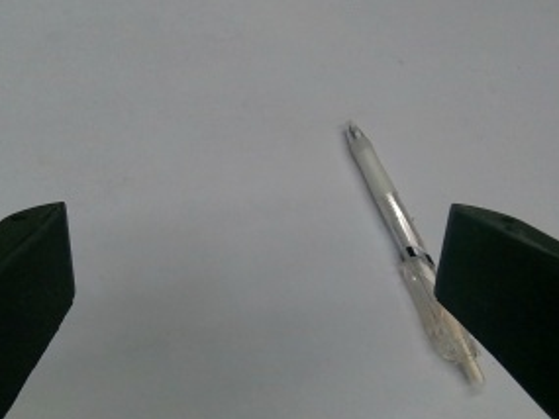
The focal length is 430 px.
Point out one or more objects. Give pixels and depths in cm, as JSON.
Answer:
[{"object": "pen", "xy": [405, 249], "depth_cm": 21.9}]

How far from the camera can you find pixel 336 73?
0.29 meters

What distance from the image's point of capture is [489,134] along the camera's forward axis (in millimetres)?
287

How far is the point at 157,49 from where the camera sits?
26.6 centimetres

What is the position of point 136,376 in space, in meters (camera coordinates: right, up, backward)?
(-0.058, -0.068, -0.164)

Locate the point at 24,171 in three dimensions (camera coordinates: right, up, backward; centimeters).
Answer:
(-12.8, 1.9, -20.0)

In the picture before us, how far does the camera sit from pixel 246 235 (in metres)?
0.21

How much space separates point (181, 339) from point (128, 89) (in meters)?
0.15

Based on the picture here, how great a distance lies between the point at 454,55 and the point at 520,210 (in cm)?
13.0

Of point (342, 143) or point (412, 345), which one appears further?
point (342, 143)

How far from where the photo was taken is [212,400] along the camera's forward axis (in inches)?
6.57

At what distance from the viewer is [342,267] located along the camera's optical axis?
0.21m

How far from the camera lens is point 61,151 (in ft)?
0.69

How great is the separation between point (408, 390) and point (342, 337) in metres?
0.04

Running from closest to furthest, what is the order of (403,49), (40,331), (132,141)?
(40,331), (132,141), (403,49)

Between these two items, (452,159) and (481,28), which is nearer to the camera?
(452,159)

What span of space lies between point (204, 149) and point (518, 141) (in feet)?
0.66

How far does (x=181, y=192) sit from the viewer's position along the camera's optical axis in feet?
0.70
